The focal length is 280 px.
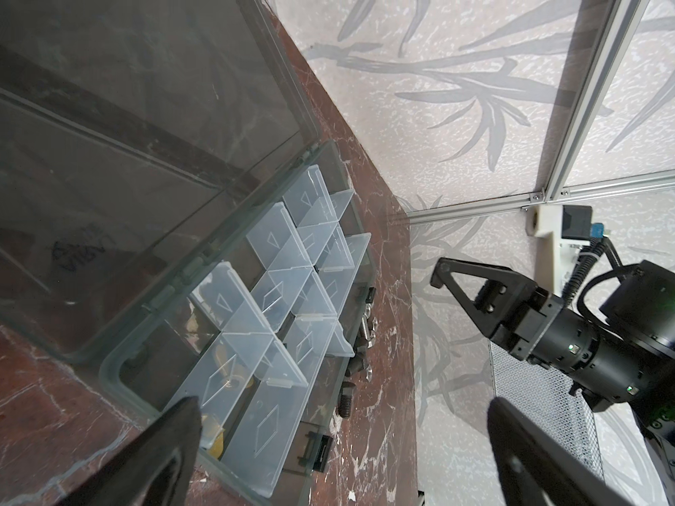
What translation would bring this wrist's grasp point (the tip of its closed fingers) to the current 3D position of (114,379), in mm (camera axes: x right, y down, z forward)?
(-102, 2, 36)

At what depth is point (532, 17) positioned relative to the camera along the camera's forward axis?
372 millimetres

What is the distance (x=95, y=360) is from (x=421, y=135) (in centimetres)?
60.8

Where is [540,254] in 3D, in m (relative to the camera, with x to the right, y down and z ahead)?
(0.212, 0.001, 0.289)

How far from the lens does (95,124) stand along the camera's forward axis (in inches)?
6.77

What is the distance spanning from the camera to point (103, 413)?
0.538ft

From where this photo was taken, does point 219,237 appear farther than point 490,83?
No

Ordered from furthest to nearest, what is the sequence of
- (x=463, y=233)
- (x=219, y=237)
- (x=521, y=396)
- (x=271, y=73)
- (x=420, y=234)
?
(x=420, y=234)
(x=463, y=233)
(x=521, y=396)
(x=271, y=73)
(x=219, y=237)

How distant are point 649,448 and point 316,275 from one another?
0.359m

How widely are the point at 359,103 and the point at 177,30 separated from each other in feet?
1.154

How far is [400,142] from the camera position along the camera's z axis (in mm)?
616

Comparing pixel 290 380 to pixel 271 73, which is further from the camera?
pixel 271 73

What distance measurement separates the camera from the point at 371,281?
0.416m

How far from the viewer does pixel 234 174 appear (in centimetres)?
26.1

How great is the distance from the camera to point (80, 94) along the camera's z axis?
6.56 inches

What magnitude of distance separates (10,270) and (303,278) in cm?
16.7

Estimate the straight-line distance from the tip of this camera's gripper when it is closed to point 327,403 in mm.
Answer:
219

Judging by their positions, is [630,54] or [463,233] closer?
[630,54]

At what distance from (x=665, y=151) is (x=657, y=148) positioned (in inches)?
1.04

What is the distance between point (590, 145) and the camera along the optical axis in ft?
1.932

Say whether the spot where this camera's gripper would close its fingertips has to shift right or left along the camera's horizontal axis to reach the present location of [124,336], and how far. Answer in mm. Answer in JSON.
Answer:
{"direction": "left", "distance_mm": 104}

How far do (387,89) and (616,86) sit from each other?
38.2 centimetres

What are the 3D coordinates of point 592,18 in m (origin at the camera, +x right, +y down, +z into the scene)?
(0.341, -0.292, 0.365)

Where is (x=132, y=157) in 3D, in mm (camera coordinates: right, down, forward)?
(-133, -58, 189)

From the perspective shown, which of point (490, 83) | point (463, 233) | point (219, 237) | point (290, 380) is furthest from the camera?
point (463, 233)

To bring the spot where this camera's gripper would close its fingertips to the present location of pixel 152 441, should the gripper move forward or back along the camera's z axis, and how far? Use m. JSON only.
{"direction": "back", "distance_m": 0.020}

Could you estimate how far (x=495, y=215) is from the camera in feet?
2.723
